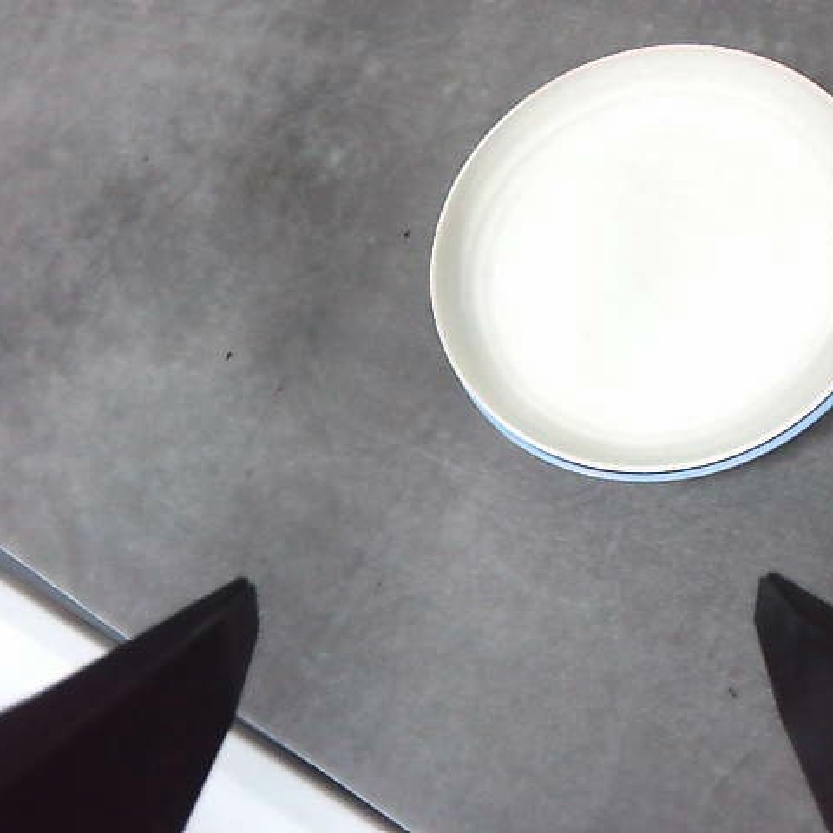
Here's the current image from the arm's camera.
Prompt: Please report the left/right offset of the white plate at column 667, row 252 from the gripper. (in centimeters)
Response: 7.8 cm to the right or so.

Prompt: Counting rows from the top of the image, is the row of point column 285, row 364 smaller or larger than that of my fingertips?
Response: The row number is smaller for point column 285, row 364.

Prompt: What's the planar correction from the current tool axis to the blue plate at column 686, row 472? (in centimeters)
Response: Move 7.4 cm to the right and 6.8 cm down.

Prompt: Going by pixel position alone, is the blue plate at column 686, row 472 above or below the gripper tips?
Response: In the photo, the blue plate at column 686, row 472 is above the gripper tips.

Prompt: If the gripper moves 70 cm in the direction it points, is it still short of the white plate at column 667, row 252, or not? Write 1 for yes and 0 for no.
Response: 0

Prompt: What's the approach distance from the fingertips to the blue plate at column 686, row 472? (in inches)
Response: Estimated 7.4 in.

